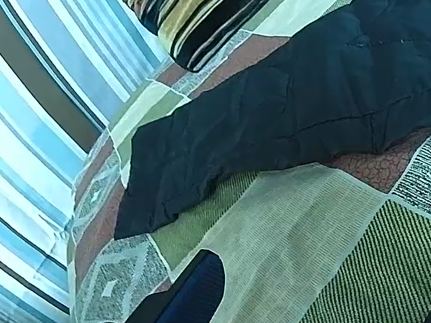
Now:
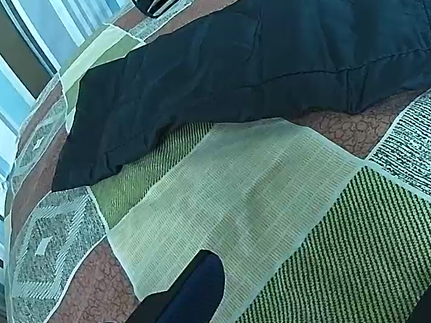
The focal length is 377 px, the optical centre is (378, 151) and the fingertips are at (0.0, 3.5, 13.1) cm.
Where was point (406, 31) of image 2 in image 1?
[420, 72]
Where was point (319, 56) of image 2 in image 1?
[345, 103]
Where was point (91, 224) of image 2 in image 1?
[153, 267]
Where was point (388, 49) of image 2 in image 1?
[405, 91]
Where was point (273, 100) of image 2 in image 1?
[307, 147]
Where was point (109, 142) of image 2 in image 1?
[165, 193]
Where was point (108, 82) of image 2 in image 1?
[159, 138]
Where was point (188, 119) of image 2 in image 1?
[235, 169]
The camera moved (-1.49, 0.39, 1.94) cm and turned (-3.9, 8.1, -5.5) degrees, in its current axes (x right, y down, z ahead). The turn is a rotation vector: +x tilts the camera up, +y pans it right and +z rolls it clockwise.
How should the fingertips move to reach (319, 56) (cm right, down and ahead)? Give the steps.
Match in image 1: (345, 103)
Lens distortion: small
Corrected for the turn = (345, 103) rotated by (3.9, -8.1, 5.5) degrees = (296, 70)
Shift in x = 296 - 319 = -23 px
Pixels from centre = 296 - 378 = -82 px
Depth = (focal length * move right - pixels from centre * move ahead) / shift = (377 * (-1.49) - (-82) * 1.94) / (-23) = (-561.73 - (-159.08)) / (-23) = -402.65 / (-23) = 17.5 cm
Right of the camera ≈ -2.8 cm
Down from the camera ≈ -4.6 cm
From the fingertips = (right, down, depth) - fingertips = (-2.8, -4.6, 17.5) - (0.0, 3.5, 13.1) = (-2.8, -8.1, 4.4) cm
Between the fingers? no
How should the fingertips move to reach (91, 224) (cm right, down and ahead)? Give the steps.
Match in image 1: (153, 267)
Lens distortion: too large to triangulate
Depth by eye ≈ 17.2 cm
Right of the camera ≈ -17.0 cm
Down from the camera ≈ 4.3 cm
From the fingertips = (right, down, depth) - fingertips = (-17.0, 4.3, 17.2) - (0.0, 3.5, 13.1) = (-17.0, 0.8, 4.1) cm
Between the fingers? no
